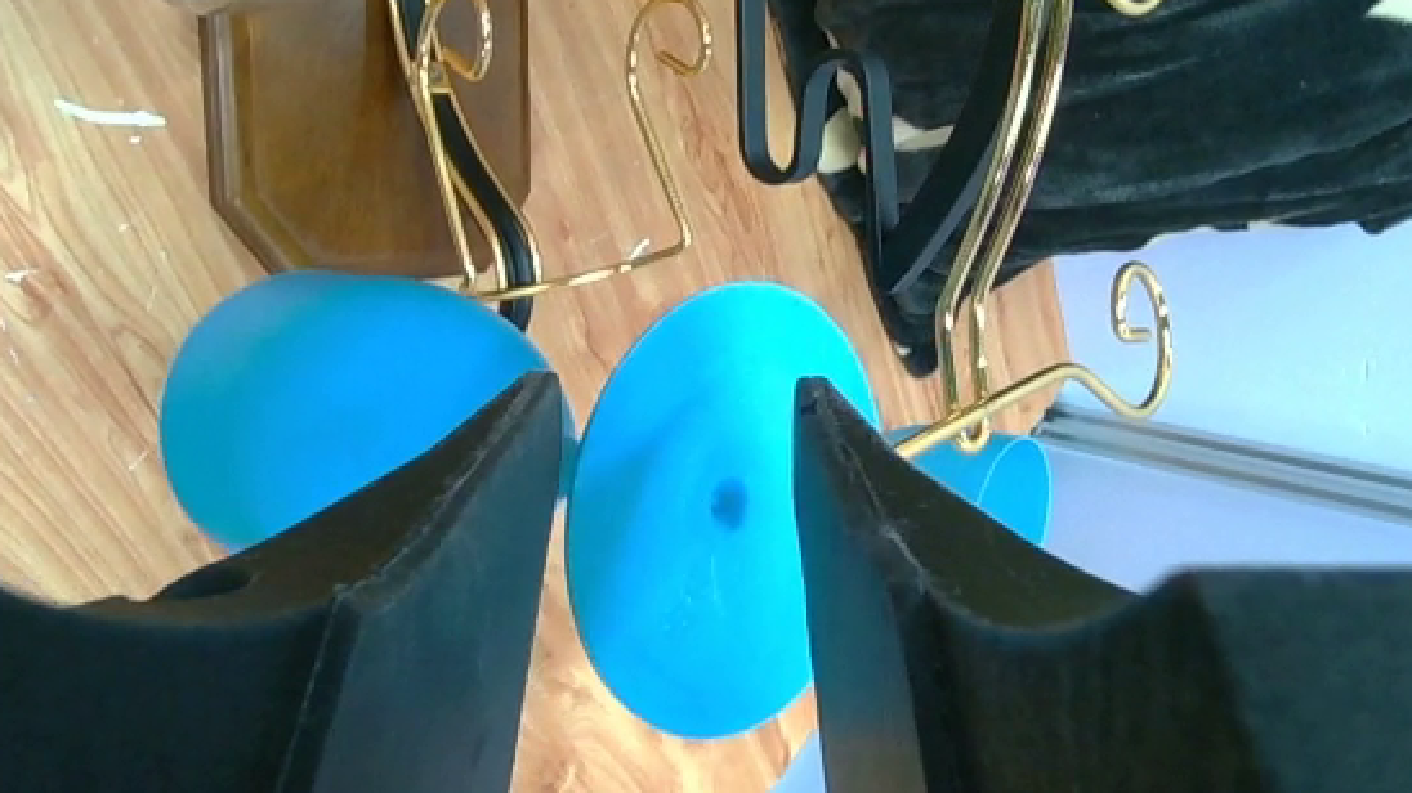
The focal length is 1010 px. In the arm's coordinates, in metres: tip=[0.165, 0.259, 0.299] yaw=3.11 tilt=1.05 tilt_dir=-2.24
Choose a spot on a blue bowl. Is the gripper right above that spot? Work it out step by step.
Blue bowl: at (681, 544)
Going straight down, the gripper lands at: (662, 398)
Offset right in the image ≈ 0.000 m
Offset up in the image ≈ -0.021 m
Image right, in the arm's axes = (cos(yaw), sin(yaw)) = (cos(3.11), sin(3.11)) = (-1.000, 0.032)
Image up, in the arm's axes = (-sin(yaw), cos(yaw)) = (-0.032, -1.000)
Move = offset right * image right + offset up * image up = 0.000 * (-1.000, 0.032) + (-0.021) * (-0.032, -1.000) = (0.001, 0.021) m
Target = tip + move = (0.165, 0.259) + (0.001, 0.021) = (0.166, 0.280) m
Length of the move = sqrt(0.001^2 + 0.021^2) = 0.021 m
Lined up (within 0.02 m)? 0.021 >= 0.02, so no
